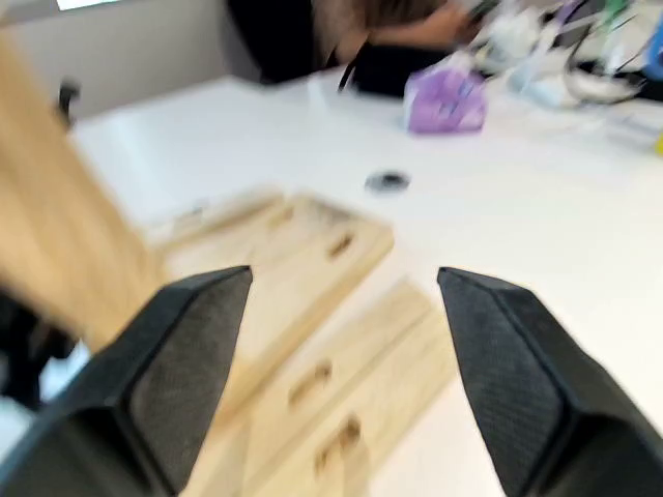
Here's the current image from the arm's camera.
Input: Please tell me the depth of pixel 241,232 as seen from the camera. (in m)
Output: 0.321 m
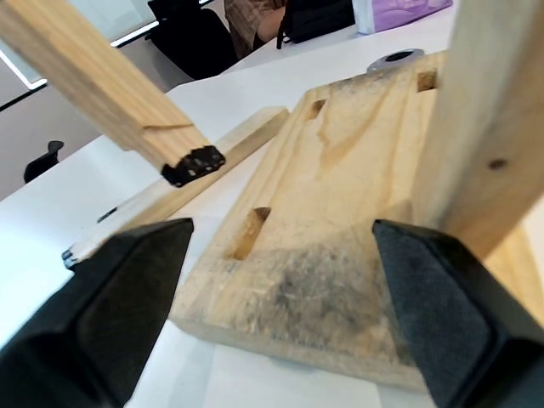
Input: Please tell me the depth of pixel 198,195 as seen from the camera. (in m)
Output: 0.243 m
